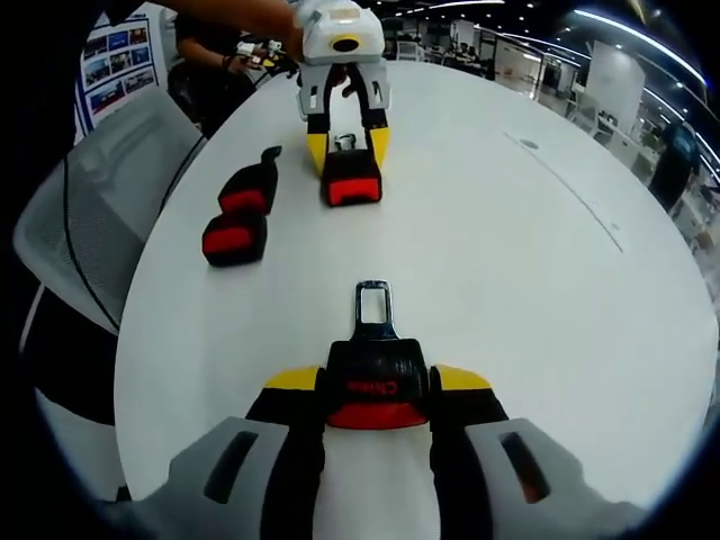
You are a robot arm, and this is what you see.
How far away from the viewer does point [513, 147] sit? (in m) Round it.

It's 0.32m away.

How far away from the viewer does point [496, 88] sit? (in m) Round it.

It's 0.64m away.

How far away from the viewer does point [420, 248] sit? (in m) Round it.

It's 0.18m away.

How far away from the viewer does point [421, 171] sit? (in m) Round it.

It's 0.25m away.

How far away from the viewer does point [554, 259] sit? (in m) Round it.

It's 0.17m away.

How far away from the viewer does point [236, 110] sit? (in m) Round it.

It's 0.54m away.

